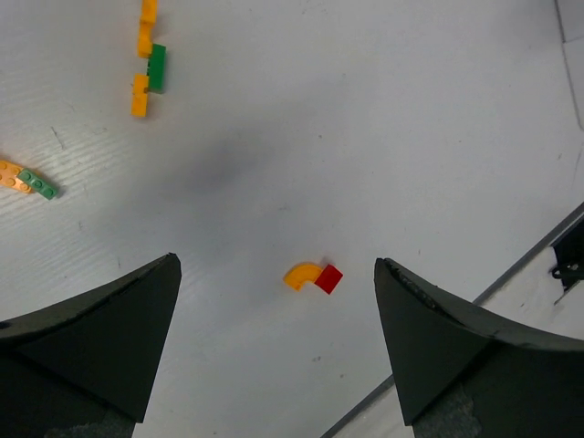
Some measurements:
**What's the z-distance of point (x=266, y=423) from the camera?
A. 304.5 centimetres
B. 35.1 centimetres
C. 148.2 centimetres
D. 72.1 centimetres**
B

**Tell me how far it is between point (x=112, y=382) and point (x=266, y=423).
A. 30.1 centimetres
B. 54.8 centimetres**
A

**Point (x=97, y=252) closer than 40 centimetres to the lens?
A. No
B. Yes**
B

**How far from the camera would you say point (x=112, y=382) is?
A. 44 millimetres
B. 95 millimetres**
B

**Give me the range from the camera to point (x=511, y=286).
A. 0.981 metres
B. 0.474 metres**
B

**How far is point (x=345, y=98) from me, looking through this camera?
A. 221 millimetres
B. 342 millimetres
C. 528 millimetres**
B

